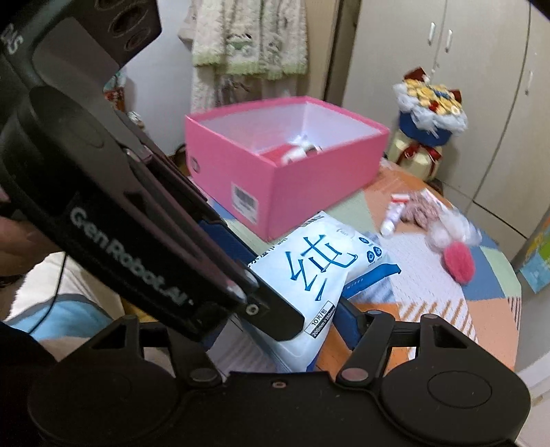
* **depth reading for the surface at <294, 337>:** 122 millimeters
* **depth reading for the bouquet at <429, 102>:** 593 millimeters
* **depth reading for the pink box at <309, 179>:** 296 millimeters
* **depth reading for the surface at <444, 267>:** 321 millimeters
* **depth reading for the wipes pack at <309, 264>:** 147 millimeters
